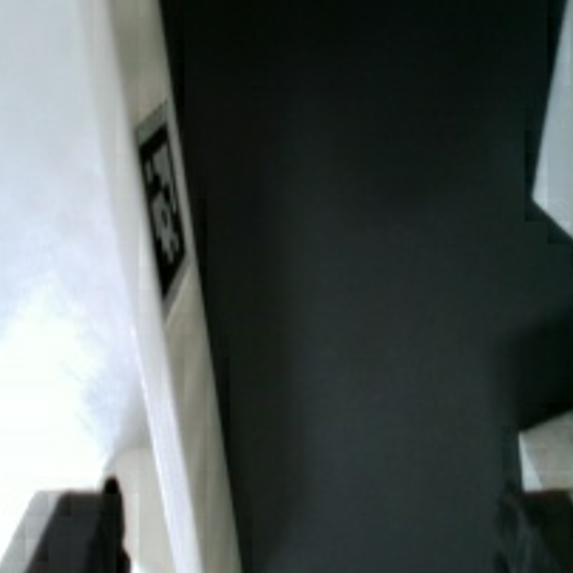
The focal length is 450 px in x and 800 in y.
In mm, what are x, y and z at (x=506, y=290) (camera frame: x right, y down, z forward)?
(60, 1, 124)

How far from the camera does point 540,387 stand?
130 millimetres

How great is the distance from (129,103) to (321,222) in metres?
0.053

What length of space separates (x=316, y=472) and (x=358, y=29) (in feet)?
0.241

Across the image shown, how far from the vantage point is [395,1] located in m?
0.110

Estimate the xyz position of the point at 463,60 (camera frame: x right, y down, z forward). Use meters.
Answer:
(0.044, -0.032, 0.113)

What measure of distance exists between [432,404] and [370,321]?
2.4 centimetres

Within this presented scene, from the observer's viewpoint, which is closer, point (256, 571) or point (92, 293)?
point (92, 293)

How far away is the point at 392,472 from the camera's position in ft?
0.450

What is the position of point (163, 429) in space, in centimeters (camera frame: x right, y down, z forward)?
(-2.8, 1.8, 10.2)

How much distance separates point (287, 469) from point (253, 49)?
0.071 meters

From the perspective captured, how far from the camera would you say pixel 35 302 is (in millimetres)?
127

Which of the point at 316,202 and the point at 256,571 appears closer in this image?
the point at 316,202

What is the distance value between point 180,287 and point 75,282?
3.6 centimetres

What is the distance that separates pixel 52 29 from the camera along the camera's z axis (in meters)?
0.112

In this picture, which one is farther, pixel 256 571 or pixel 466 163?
pixel 256 571

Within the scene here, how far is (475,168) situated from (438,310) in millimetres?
24

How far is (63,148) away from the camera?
11.7cm

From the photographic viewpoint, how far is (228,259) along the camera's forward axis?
12.5 centimetres

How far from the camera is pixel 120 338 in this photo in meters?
0.128

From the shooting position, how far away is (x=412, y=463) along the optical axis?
0.136 meters
